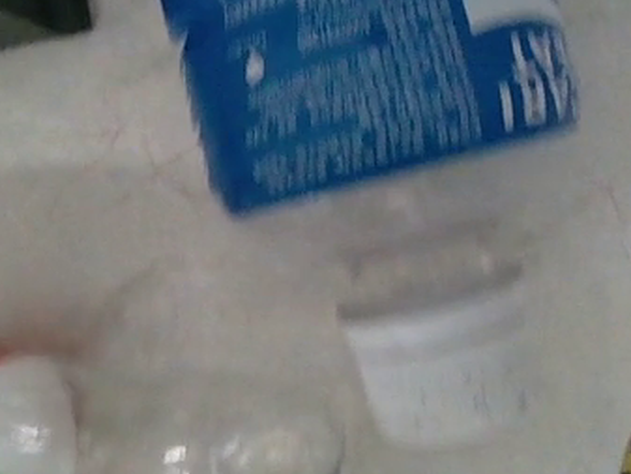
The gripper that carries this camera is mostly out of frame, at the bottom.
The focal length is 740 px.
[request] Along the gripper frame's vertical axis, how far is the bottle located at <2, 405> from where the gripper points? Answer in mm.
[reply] down: 24 mm
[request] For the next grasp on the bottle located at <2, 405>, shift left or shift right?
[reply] left
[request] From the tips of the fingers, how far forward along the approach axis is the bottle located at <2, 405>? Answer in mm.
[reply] 38 mm
